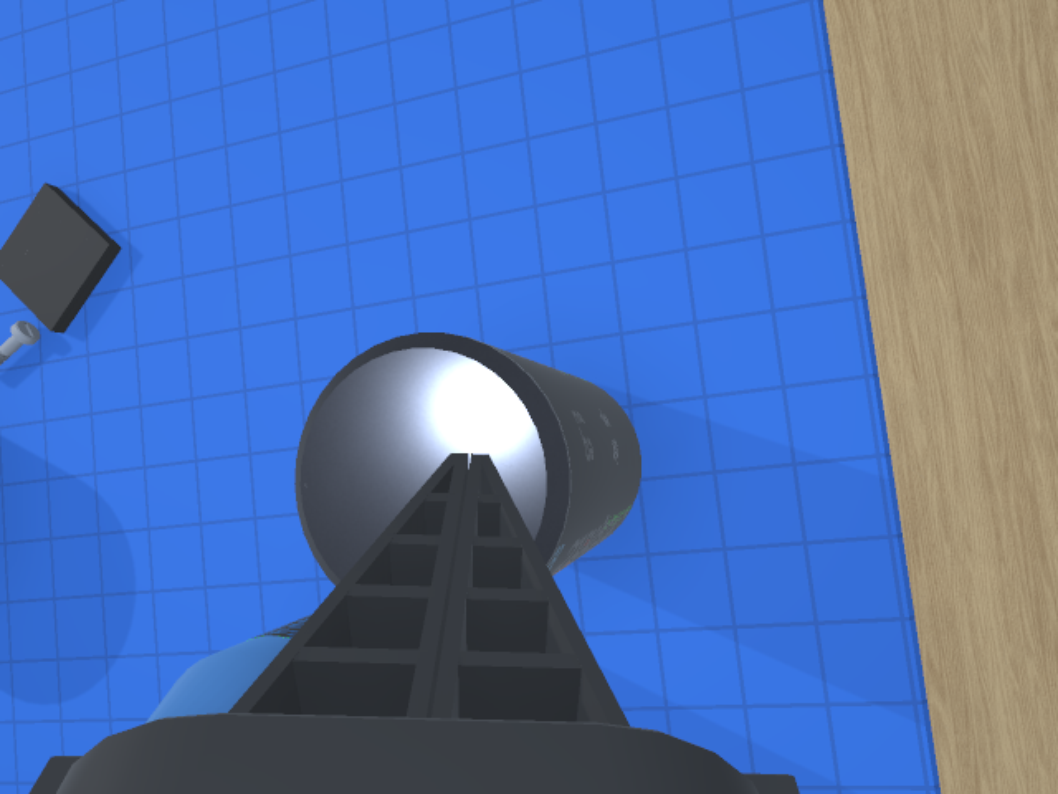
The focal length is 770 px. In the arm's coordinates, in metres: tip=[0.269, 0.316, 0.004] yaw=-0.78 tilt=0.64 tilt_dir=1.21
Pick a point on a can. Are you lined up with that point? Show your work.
Can: pixel (467, 411)
Where the gripper would land if lowered straight down: (477, 473)
Offset right in the picture ≈ -0.002 m
Offset up in the picture ≈ 0.013 m
Picture right, in the arm's axes = (cos(yaw), sin(yaw)) = (cos(-0.78), sin(-0.78)) = (0.711, -0.703)
Picture up, in the arm's axes = (-sin(yaw), cos(yaw)) = (0.703, 0.711)
Move = offset right × picture right + offset up × picture up = -0.002 × (0.711, -0.703) + 0.013 × (0.703, 0.711) = (0.008, 0.011) m
Target = tip + move = (0.269, 0.316) + (0.008, 0.011) = (0.277, 0.327) m
Distance to move = √(0.008² + 0.011²) = 0.014 m
Lined up (within 0.02 m)? 0.014 < 0.02, so yes
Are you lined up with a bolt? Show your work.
Bolt: pixel (19, 339)
Where the gripper would land if lowered straight down: (477, 473)
Offset right in the picture ≈ -0.258 m
Offset up in the picture ≈ 0.043 m
Picture right, in the arm's axes = (cos(yaw), sin(yaw)) = (cos(-0.78), sin(-0.78)) = (0.711, -0.703)
Picture up, in the arm's axes = (-sin(yaw), cos(yaw)) = (0.703, 0.711)
Move = offset right × picture right + offset up × picture up = -0.258 × (0.711, -0.703) + 0.043 × (0.703, 0.711) = (-0.153, 0.212) m
Target = tip + move = (0.269, 0.316) + (-0.153, 0.212) = (0.116, 0.528) m
Distance to move = √((-0.153)² + 0.212²) = 0.261 m
Lined up (within 0.02 m)? 0.261 ≥ 0.02, so no
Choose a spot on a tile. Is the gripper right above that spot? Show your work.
Tile: pixel (55, 258)
Where the gripper would land if lowered straight down: (477, 473)
Offset right in the picture ≈ -0.244 m
Offset up in the picture ≈ 0.080 m
Picture right, in the arm's axes = (cos(yaw), sin(yaw)) = (cos(-0.78), sin(-0.78)) = (0.711, -0.703)
Picture up, in the arm's axes = (-sin(yaw), cos(yaw)) = (0.703, 0.711)
Move = offset right × picture right + offset up × picture up = -0.244 × (0.711, -0.703) + 0.080 × (0.703, 0.711) = (-0.117, 0.228) m
Target = tip + move = (0.269, 0.316) + (-0.117, 0.228) = (0.152, 0.544) m
Distance to move = √((-0.117)² + 0.228²) = 0.256 m
Lined up (within 0.02 m)? 0.256 ≥ 0.02, so no
